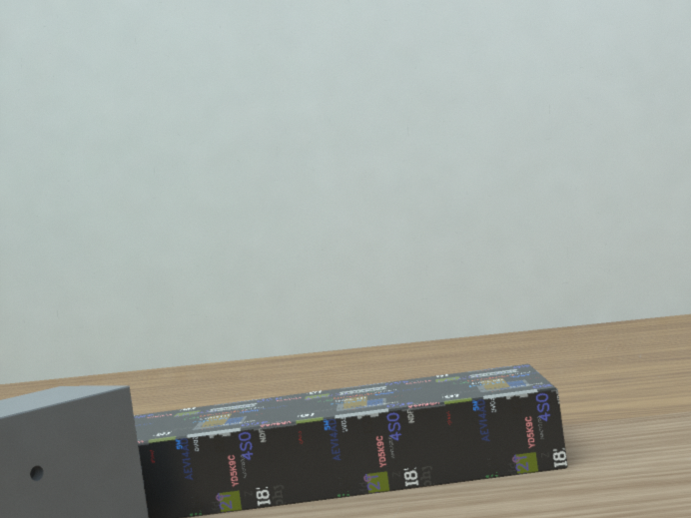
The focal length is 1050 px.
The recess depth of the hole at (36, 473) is 0.6 centimetres.
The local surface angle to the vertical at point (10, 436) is 0°.
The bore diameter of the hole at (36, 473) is 0.5 centimetres.
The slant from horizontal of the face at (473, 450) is 90°.
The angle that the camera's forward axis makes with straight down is 89°.
